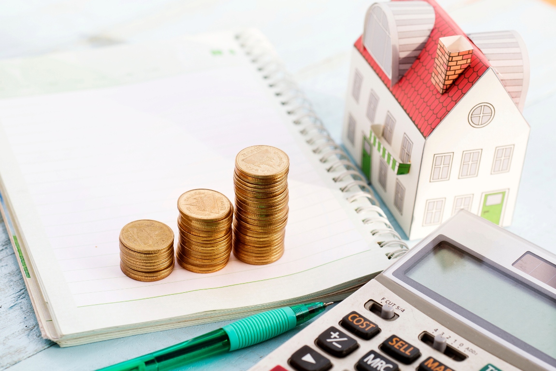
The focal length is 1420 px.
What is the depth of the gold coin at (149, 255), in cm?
55.0
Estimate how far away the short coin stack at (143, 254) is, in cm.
55.4
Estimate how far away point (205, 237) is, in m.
0.554
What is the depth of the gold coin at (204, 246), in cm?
55.5
